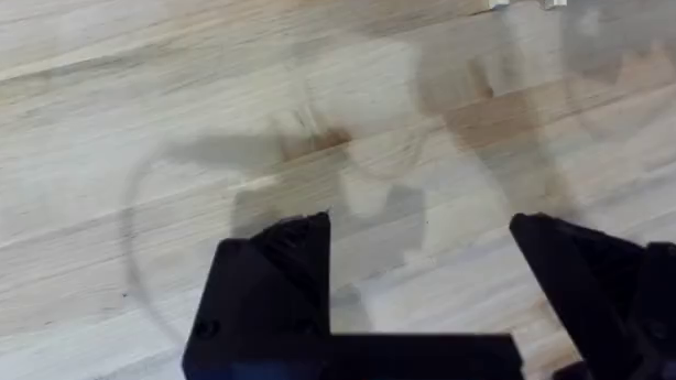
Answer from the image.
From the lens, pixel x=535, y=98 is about 17.6 in away.
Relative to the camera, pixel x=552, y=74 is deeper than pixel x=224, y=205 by 2.6 in.
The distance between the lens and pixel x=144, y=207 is 14.6 in.
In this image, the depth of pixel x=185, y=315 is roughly 14.9 in.
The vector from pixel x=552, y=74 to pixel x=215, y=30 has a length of 14.3 in.
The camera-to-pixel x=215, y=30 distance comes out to 14.9 in.
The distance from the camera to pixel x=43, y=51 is 13.8 in.
